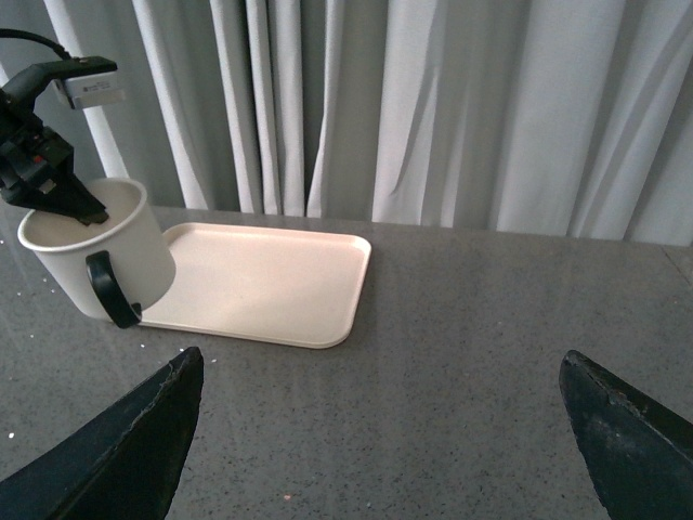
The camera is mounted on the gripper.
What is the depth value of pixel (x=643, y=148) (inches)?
approximately 20.9 in

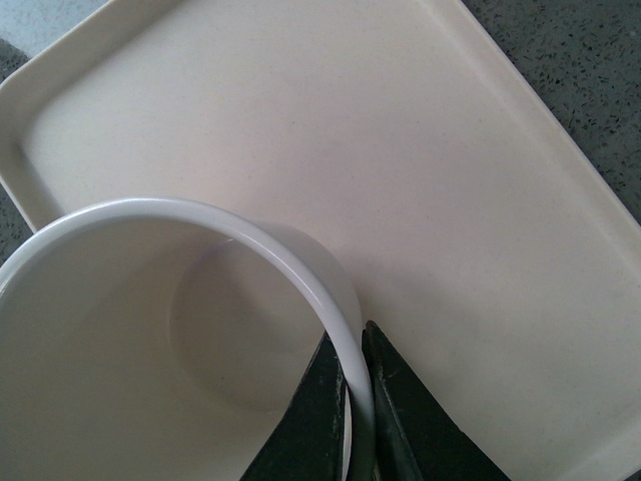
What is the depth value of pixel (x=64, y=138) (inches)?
approximately 7.7 in

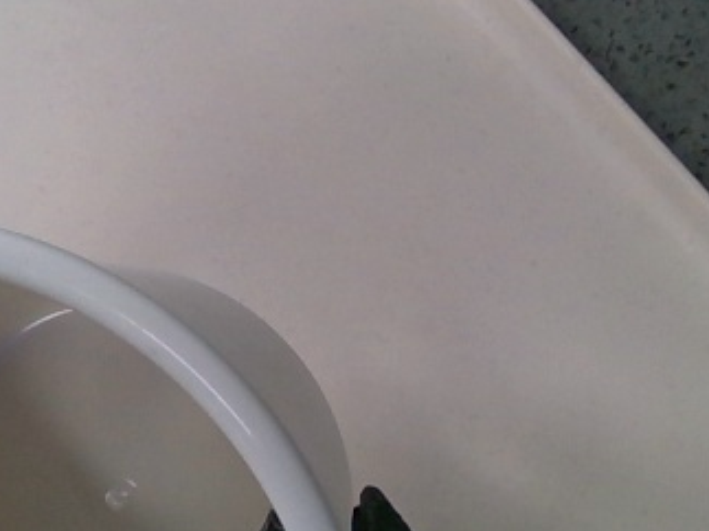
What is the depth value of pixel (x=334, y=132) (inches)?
approximately 9.0 in

